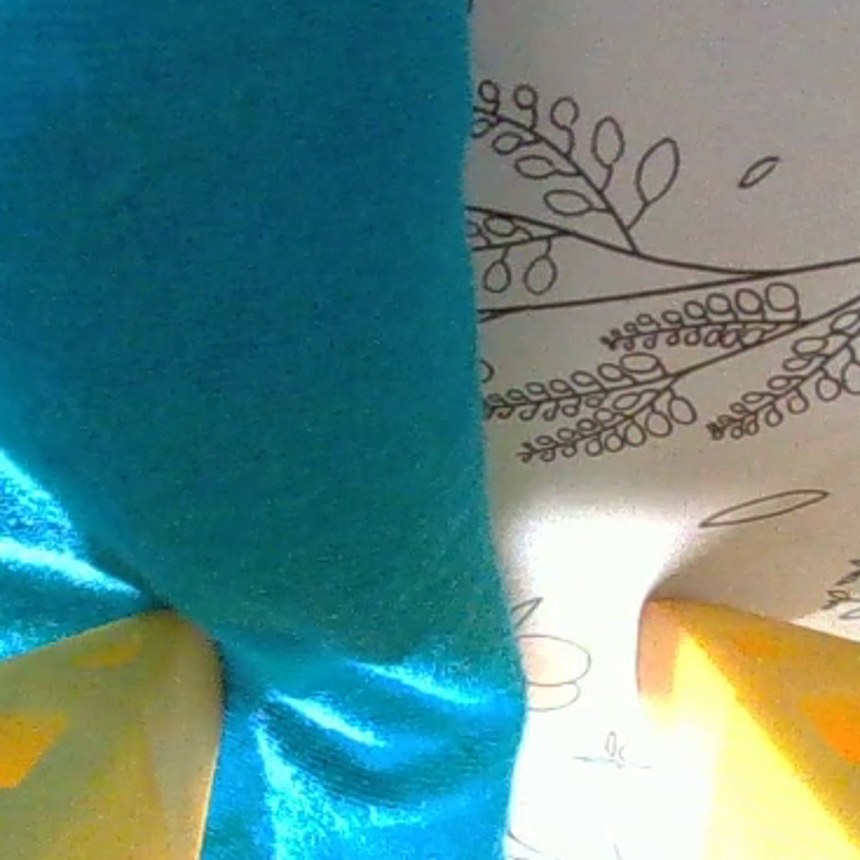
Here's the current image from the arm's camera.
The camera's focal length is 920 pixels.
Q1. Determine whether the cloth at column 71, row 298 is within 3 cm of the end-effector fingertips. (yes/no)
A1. No.

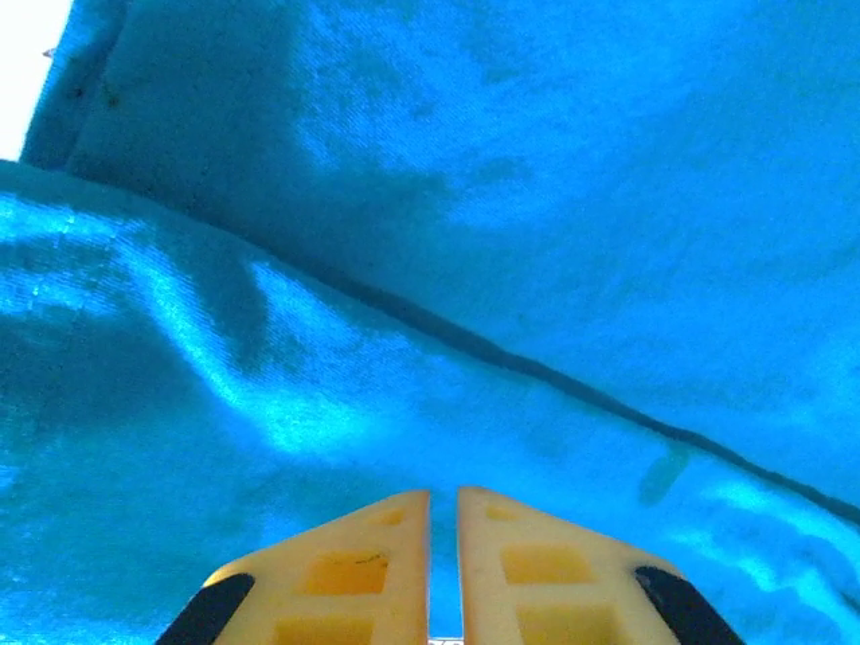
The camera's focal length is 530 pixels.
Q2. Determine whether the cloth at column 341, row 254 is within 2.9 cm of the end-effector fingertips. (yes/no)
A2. No.

